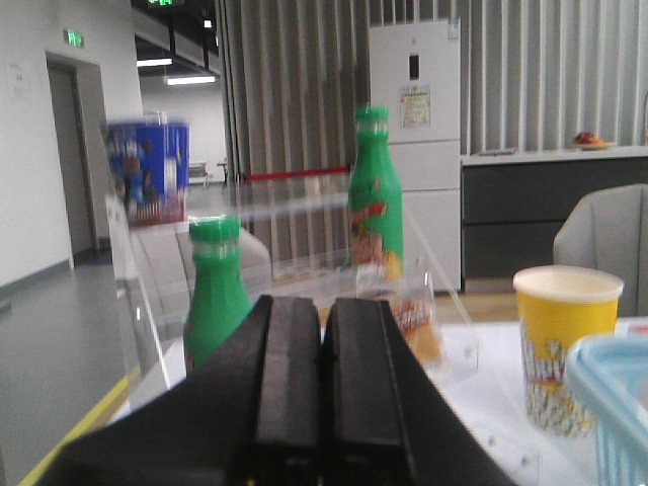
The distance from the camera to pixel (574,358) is 15.5 inches.
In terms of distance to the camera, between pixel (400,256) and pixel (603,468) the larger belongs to pixel (400,256).
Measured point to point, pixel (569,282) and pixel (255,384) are 25.1 inches apart.
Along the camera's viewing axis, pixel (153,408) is 2.8 inches out.
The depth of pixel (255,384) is 3.2 inches.
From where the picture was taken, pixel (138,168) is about 18.7 inches away.
